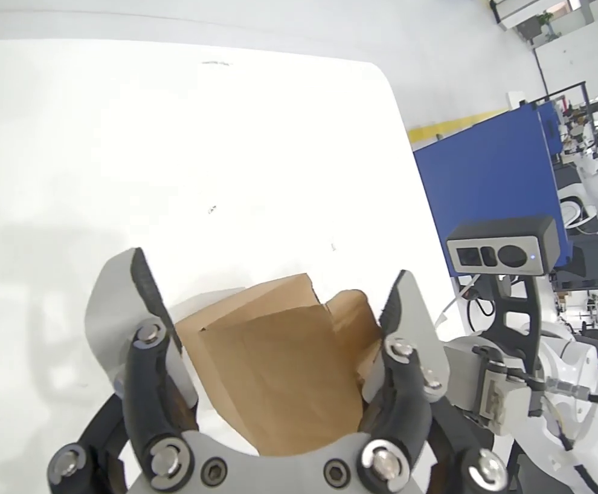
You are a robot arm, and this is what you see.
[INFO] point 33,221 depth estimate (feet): 0.5
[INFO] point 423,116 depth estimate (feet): 8.3
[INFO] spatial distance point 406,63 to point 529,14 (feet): 15.9
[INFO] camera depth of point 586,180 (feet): 5.4
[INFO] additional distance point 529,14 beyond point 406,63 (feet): 8.8
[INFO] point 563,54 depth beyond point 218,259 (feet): 16.8
